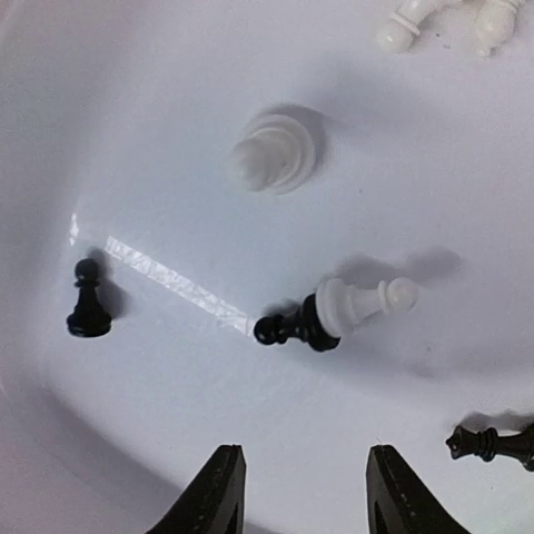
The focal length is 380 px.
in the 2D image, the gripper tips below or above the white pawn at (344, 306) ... below
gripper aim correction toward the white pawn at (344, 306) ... right: 0.9 cm and up: 3.9 cm
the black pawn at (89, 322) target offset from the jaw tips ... left: 6.9 cm, up: 2.7 cm and forward: 2.8 cm
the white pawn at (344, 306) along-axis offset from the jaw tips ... 2.0 cm
